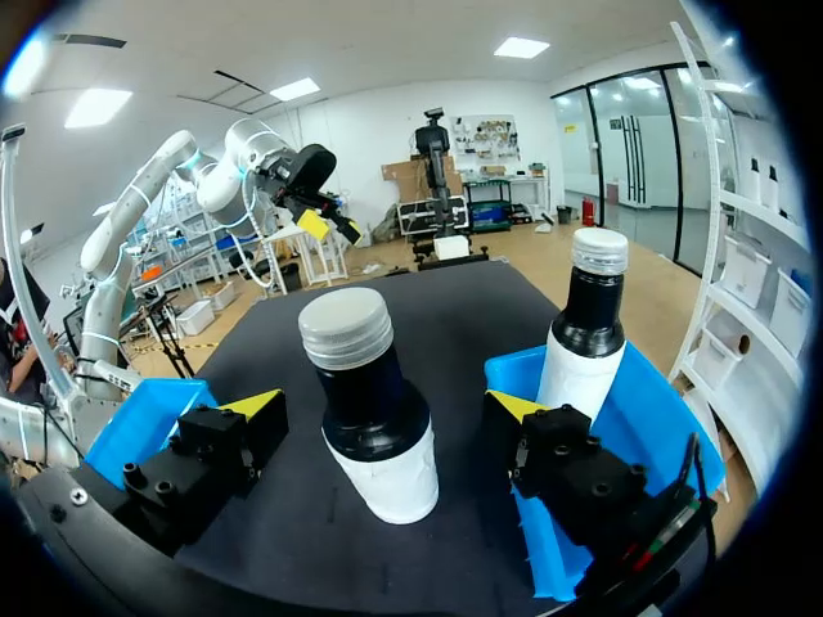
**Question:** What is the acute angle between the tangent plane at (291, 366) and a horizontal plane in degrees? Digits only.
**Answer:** 0

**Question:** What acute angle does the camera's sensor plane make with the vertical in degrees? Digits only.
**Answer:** 27

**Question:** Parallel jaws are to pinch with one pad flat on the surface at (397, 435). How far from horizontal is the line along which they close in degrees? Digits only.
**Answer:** 31

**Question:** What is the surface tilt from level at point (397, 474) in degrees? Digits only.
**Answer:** 89

